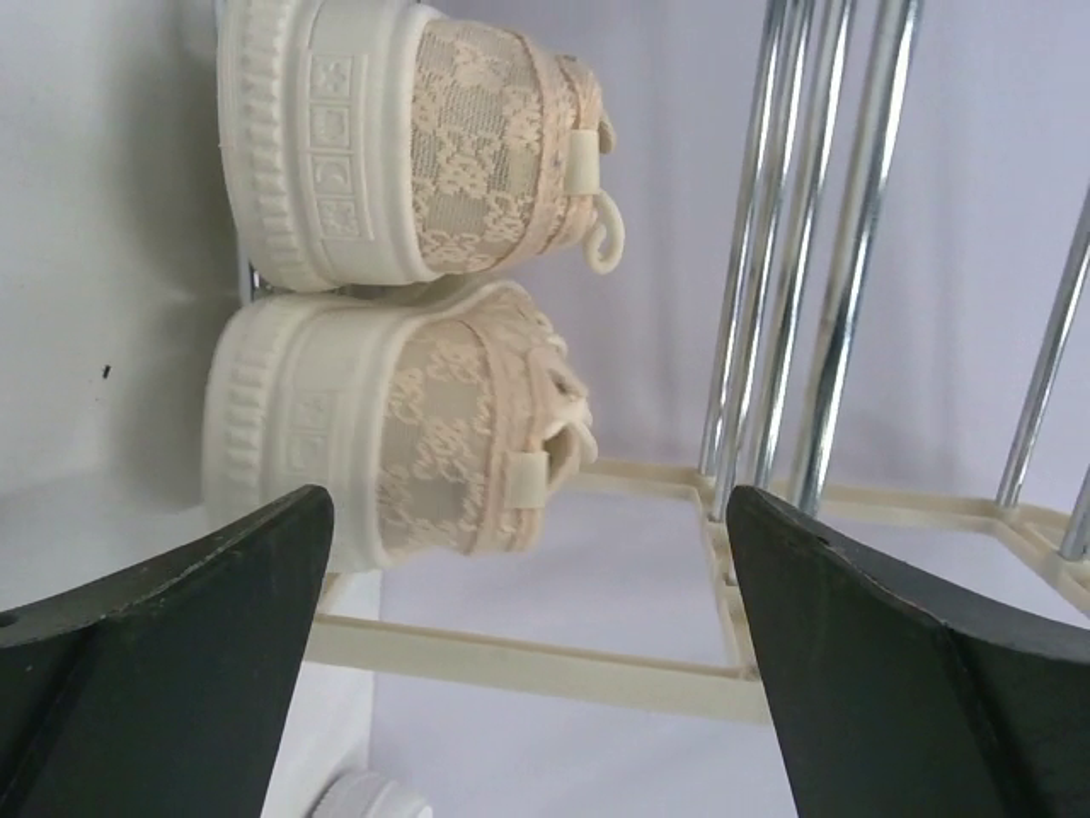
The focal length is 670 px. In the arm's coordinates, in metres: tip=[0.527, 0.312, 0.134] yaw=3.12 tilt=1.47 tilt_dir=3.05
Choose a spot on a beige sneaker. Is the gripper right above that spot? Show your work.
Beige sneaker: at (406, 145)
Spot straight below the gripper: (53, 458)
Error right in the picture ≈ 0.066 m
Error up in the picture ≈ 0.044 m
Picture right, in the arm's axes = (cos(yaw), sin(yaw)) = (cos(3.12), sin(3.12)) = (-1.000, 0.022)
Picture up, in the arm's axes = (-sin(yaw), cos(yaw)) = (-0.022, -1.000)
Move = error right × picture right + error up × picture up = 0.066 × (-1.000, 0.022) + 0.044 × (-0.022, -1.000) = (-0.067, -0.043) m
Goal = tip + move = (0.527, 0.312) + (-0.067, -0.043) = (0.460, 0.269) m
Distance to move = √((-0.067)² + (-0.043)²) = 0.080 m
Lined up (within 0.02 m)? 0.080 ≥ 0.02, so no
